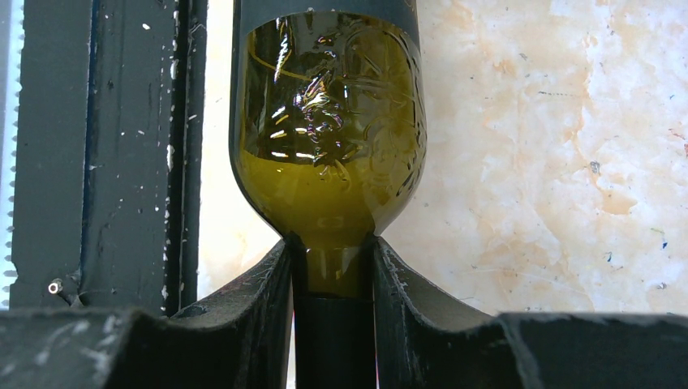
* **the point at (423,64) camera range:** 23.7 cm.
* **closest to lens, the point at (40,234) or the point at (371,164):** The point at (371,164).
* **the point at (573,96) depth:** 22.8 cm.
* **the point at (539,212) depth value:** 22.6 cm.
